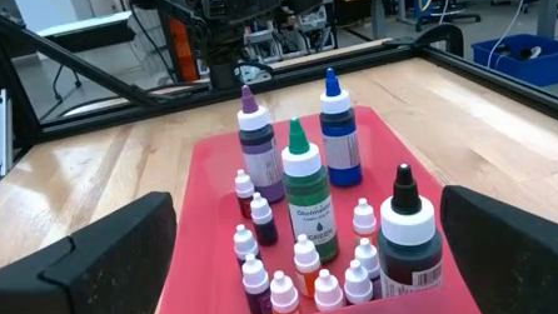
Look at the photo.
the point at (x=414, y=124) camera range ... 510 mm
distance camera to the point at (x=24, y=126) ... 697 mm
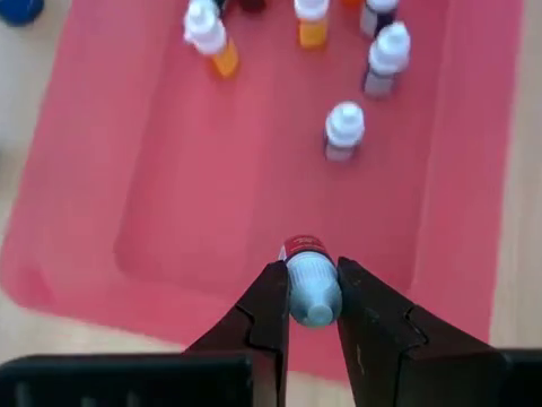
the point at (x=98, y=318) camera range ... 201 mm
distance camera to the point at (x=98, y=330) ... 200 mm
